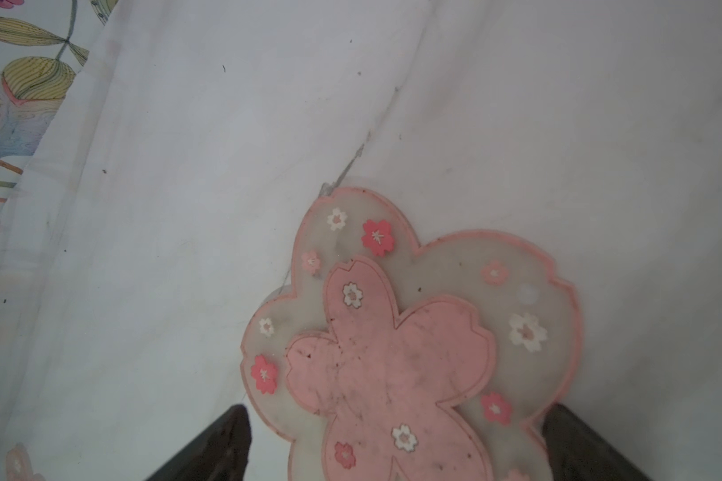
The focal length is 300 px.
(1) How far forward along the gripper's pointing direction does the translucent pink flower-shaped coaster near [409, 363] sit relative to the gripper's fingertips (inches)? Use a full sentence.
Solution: The forward distance from the fingertips along the gripper's pointing direction to the translucent pink flower-shaped coaster near [409, 363] is 1.0 inches.
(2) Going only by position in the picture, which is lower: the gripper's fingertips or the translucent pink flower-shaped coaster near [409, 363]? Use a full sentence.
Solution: In the picture, the gripper's fingertips appear lower than the translucent pink flower-shaped coaster near [409, 363].
